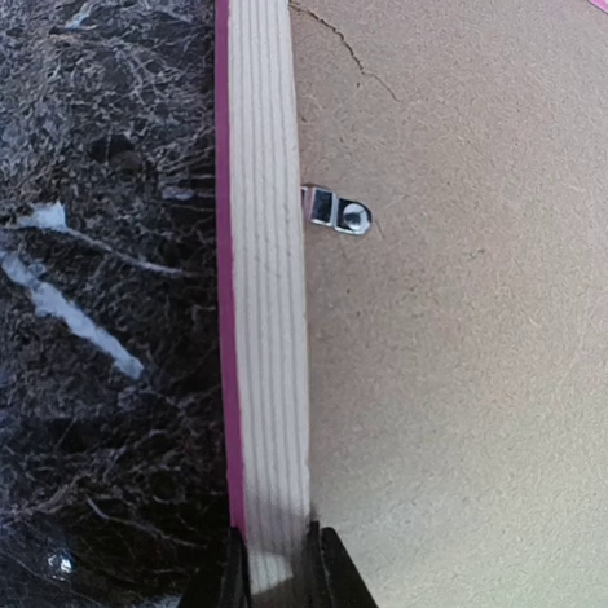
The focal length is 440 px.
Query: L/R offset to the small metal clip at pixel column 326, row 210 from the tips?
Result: Estimate: 12 millimeters to the right.
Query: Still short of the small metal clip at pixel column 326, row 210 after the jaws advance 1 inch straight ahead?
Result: yes
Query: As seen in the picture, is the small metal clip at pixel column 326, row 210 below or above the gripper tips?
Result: In the picture, the small metal clip at pixel column 326, row 210 is above the gripper tips.
